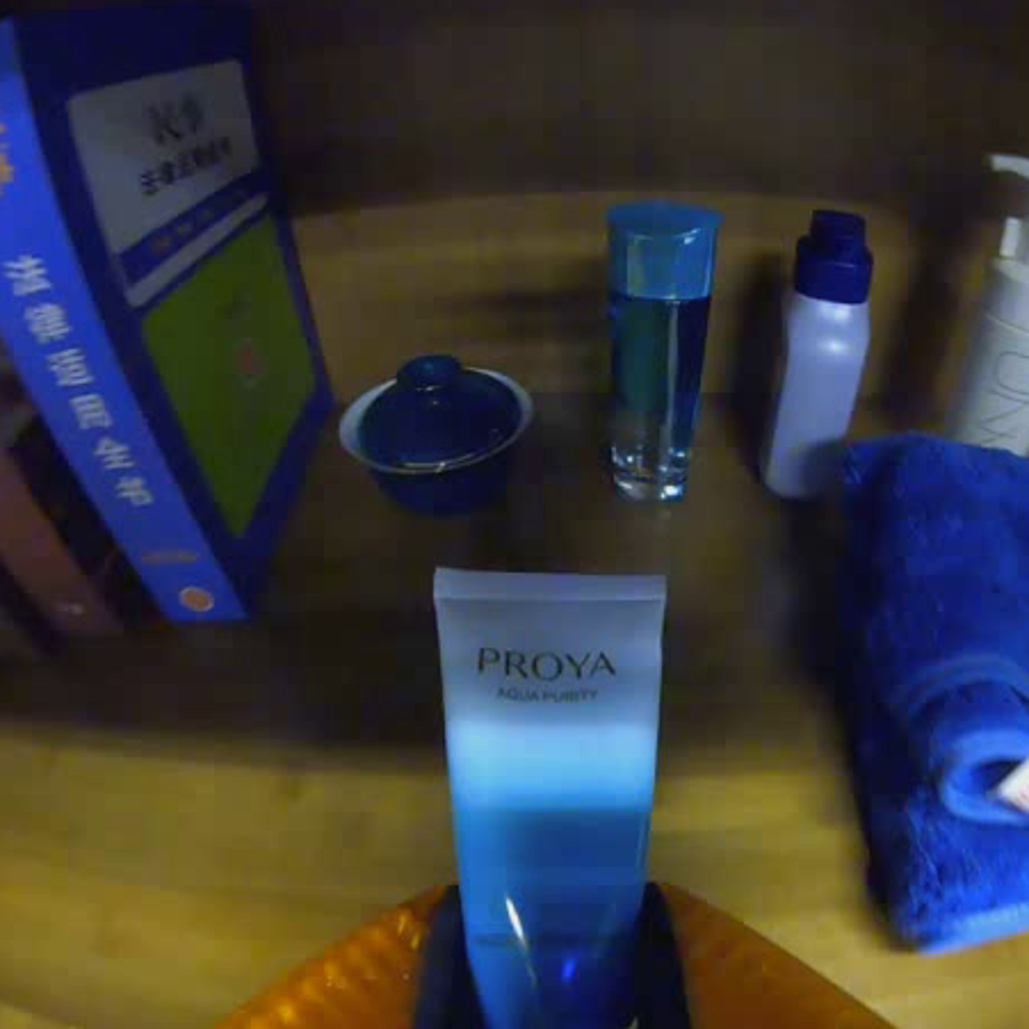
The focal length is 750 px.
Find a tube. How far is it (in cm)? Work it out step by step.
Position in the image: (551, 781)
Endpoints: (455, 846), (649, 846)
Size in the image = 649 − 455 = 194 px
Physical size ≈ 3.2 cm
Depth = focal length × physical size / size in the image = 750 × 3.2 / 194 = 12.4 cm
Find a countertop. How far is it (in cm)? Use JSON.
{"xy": [156, 827], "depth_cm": 17.6}
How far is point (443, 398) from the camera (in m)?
0.234
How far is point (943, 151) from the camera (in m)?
0.236
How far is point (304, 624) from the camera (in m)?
0.226
